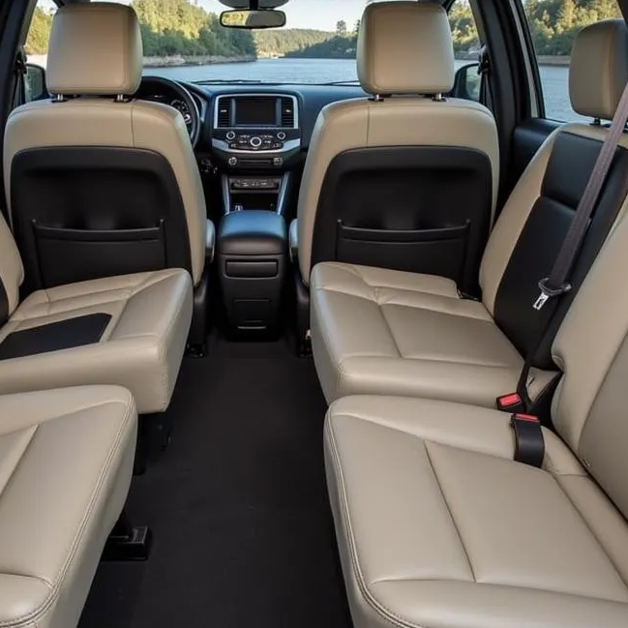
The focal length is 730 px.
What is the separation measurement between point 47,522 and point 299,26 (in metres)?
3.19

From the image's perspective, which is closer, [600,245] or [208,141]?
[600,245]

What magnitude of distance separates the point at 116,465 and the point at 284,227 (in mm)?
1900

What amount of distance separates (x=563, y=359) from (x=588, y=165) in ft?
2.27

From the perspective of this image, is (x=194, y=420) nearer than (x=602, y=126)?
No

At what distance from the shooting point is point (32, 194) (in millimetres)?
2698

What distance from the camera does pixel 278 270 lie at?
125 inches

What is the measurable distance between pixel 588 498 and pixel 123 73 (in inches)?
81.4

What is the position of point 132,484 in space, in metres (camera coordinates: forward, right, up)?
(2.32, -0.60, -0.56)

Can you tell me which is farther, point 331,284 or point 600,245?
point 331,284

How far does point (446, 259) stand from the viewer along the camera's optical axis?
295 cm

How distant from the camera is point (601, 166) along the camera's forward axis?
6.41 ft

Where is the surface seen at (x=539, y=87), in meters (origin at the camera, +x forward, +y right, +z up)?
(3.29, 0.95, 0.95)

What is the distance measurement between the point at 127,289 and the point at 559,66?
1742 mm

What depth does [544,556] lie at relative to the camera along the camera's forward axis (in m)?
1.35

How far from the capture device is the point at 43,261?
2.81 metres

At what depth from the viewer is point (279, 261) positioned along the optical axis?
317 centimetres

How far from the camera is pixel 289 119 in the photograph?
413 centimetres

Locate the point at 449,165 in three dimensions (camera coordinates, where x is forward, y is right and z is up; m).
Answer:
(2.79, 0.49, 0.54)

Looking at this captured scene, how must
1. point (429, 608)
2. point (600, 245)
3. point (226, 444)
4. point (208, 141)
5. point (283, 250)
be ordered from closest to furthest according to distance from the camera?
point (429, 608) → point (600, 245) → point (226, 444) → point (283, 250) → point (208, 141)

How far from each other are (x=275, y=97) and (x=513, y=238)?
6.72 feet

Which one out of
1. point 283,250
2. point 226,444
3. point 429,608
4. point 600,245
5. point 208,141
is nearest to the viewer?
point 429,608

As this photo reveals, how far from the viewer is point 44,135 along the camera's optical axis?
8.52ft
